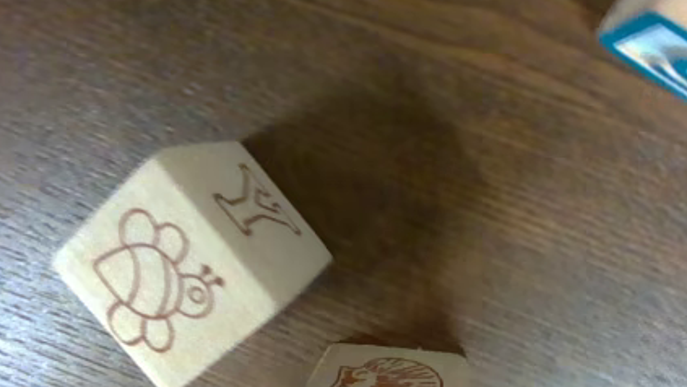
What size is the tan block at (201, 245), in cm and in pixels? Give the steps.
Actual size ≈ 3.9 cm
Endpoints: (106, 327), (274, 184)
Size in pixels = √((274 - 106)² + (327 - 184)²) = 221 px
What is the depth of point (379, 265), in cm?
10.9
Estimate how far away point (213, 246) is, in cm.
8.0
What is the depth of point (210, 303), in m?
0.08
